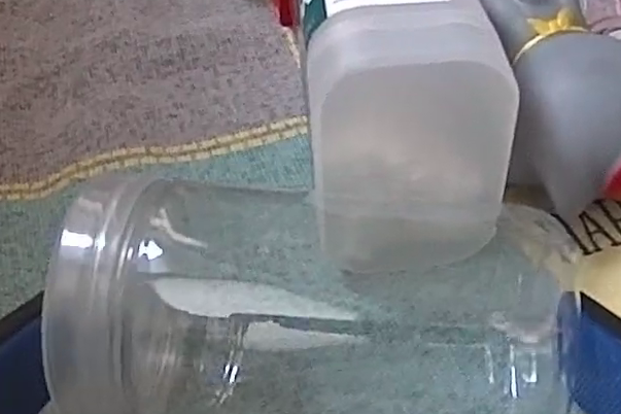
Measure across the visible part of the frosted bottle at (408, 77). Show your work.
Real size ≈ 4.1 cm
Endpoints: (306, 88), (511, 68)
Size in the image = √((511 - 306)² + (88 - 68)²) = 206 px
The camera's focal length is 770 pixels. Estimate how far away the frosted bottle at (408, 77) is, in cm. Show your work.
Depth = focal length × real size / size in the image = 770 × 4.1 / 206 = 15.3 cm
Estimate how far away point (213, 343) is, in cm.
11.9
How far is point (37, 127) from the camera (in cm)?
22.4
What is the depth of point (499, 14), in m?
0.203
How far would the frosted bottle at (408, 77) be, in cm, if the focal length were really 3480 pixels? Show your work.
Depth = focal length × real size / size in the image = 3480 × 4.1 / 206 = 69.3 cm
